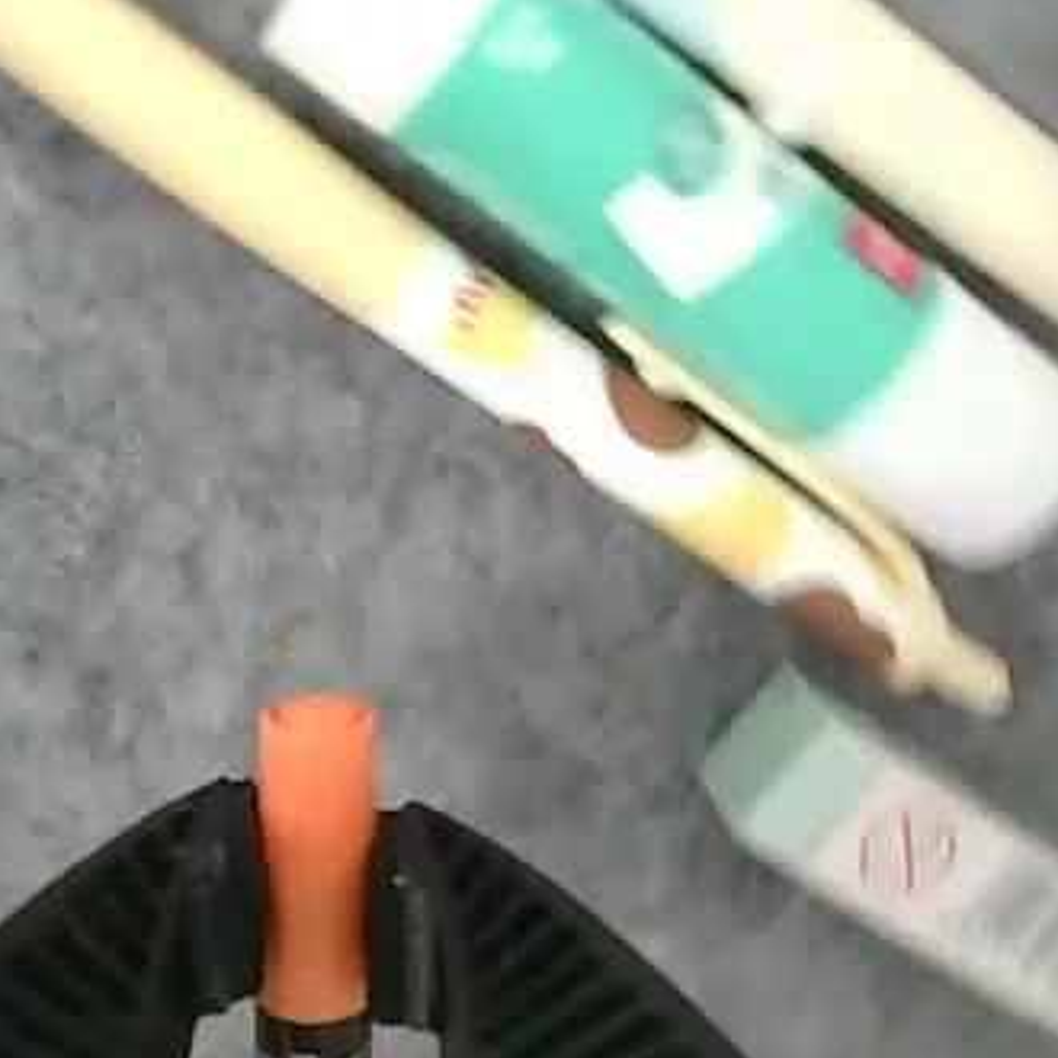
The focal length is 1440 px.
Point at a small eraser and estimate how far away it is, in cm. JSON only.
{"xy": [960, 880], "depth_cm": 15.2}
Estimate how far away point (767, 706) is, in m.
0.16
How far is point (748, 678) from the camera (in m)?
0.16
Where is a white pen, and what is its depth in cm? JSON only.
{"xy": [976, 174], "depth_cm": 13.6}
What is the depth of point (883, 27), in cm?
13.2
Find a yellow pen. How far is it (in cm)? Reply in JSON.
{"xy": [174, 142], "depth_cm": 12.6}
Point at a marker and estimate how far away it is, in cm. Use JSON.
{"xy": [315, 799], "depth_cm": 11.7}
